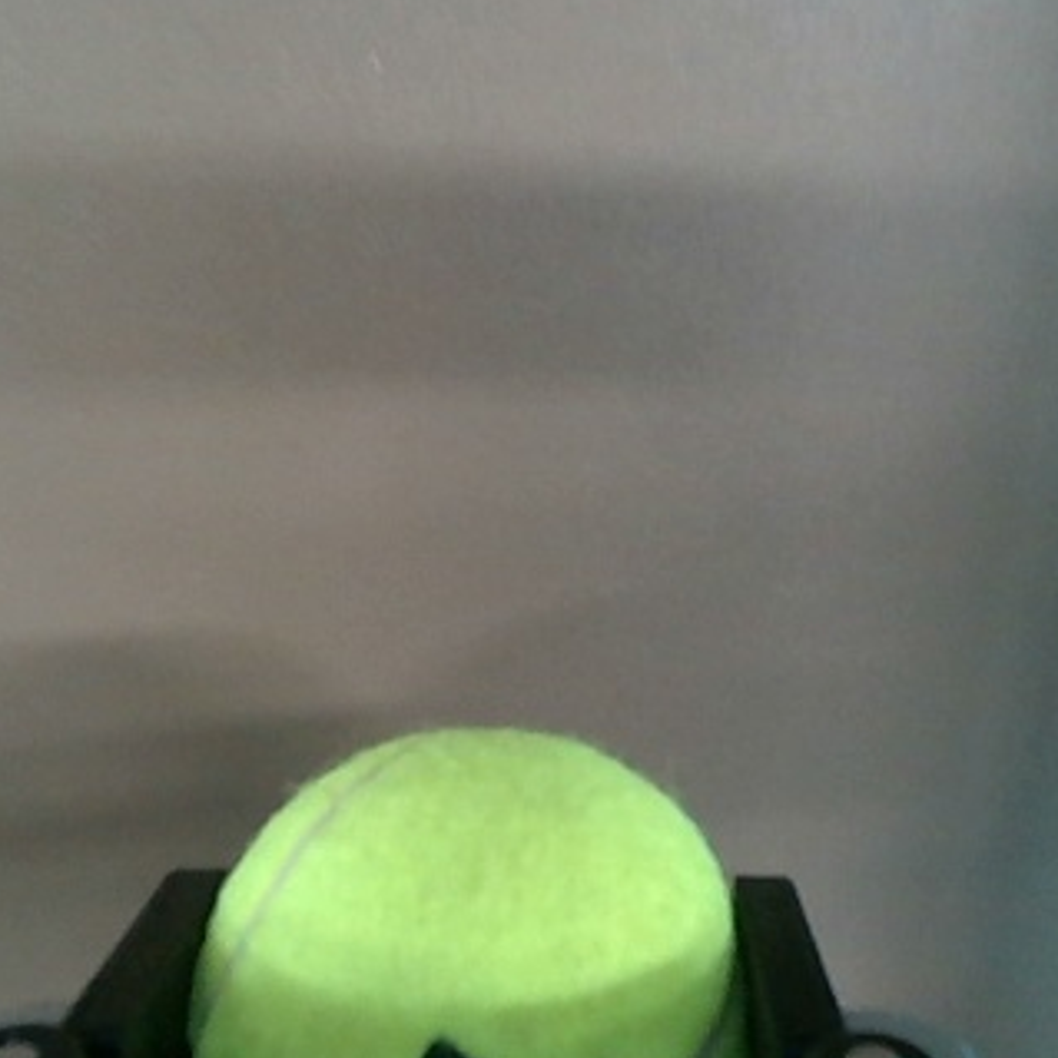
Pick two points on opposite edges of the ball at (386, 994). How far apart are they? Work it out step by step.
Real span ≈ 5.7 cm
Edges: (197, 994), (731, 994)
Span in the image = 731 − 197 = 534 px
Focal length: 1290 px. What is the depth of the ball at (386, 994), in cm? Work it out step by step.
Distance = focal length × real span ÷ span in the image = 1290 × 5.7 ÷ 534 = 13.8 cm
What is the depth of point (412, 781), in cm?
14.5
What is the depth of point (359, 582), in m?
0.191
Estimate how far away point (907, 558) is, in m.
0.226
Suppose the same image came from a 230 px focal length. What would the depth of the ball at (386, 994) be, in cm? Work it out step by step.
Distance = focal length × real span ÷ span in the image = 230 × 5.7 ÷ 534 = 2.5 cm
